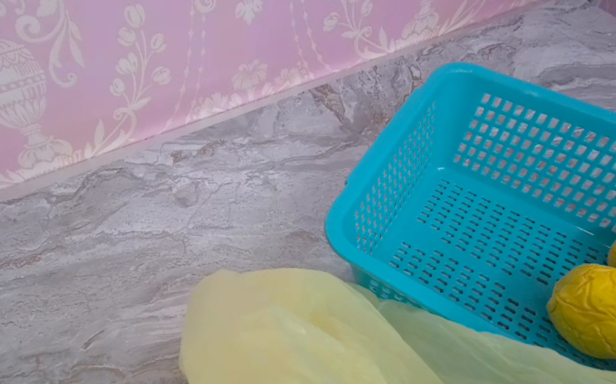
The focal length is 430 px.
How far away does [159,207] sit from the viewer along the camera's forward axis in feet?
1.552

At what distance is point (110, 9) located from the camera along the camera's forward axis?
0.441 m

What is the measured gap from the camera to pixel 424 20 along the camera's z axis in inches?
27.20

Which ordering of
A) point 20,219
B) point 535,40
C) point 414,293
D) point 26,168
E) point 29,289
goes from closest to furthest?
point 414,293
point 29,289
point 20,219
point 26,168
point 535,40

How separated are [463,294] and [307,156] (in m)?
0.225

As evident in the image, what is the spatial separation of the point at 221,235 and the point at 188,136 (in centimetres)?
15.5

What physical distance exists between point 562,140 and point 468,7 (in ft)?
1.112

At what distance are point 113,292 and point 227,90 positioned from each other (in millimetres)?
296

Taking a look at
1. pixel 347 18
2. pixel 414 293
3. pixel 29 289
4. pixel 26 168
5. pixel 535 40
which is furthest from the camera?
pixel 535 40

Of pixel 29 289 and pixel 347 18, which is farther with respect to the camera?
pixel 347 18

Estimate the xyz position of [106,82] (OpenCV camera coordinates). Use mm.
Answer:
(-237, -118, 486)

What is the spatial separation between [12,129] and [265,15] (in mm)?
323

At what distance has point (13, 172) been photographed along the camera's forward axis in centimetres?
49.0

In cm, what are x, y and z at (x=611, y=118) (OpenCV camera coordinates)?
(26.5, -5.8, 43.8)

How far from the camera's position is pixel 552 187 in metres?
0.484

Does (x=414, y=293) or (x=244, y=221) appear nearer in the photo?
(x=414, y=293)

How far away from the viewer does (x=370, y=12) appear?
62.7 cm

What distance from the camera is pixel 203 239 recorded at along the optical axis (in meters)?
0.451

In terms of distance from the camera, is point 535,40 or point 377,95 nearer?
point 377,95

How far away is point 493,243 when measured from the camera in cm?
46.8

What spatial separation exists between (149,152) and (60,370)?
0.869 feet

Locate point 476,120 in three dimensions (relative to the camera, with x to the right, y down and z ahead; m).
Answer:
(0.170, -0.066, 0.492)

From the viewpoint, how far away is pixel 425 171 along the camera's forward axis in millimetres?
508
